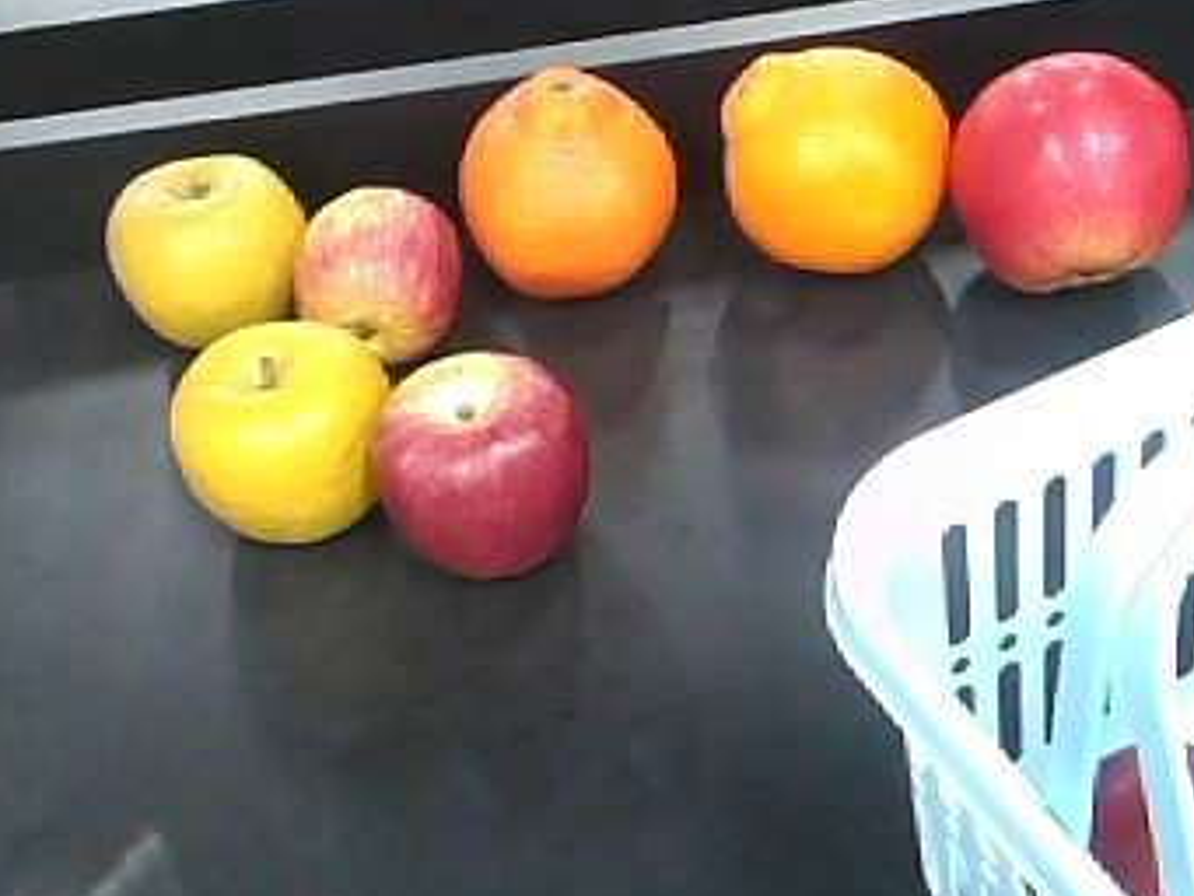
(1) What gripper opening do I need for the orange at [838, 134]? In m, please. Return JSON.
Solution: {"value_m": 0.088}
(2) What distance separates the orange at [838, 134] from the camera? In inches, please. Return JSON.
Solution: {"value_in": 26.8}
